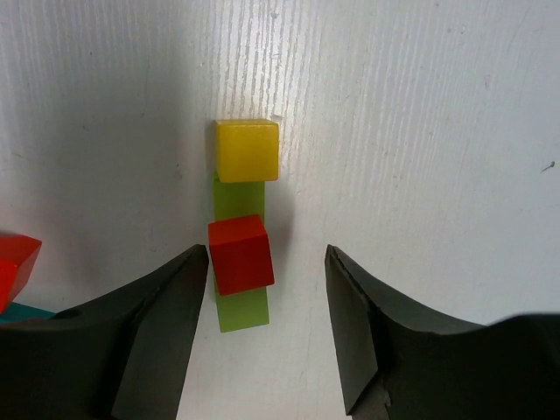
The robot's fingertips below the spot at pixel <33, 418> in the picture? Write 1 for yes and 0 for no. 0
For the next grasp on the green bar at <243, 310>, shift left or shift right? left
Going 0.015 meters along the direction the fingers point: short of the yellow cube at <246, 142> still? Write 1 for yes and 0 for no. 1
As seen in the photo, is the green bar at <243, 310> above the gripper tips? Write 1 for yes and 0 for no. 0
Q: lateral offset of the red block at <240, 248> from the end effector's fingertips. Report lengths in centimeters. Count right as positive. -1.1
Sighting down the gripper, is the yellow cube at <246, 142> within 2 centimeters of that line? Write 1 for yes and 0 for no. 0
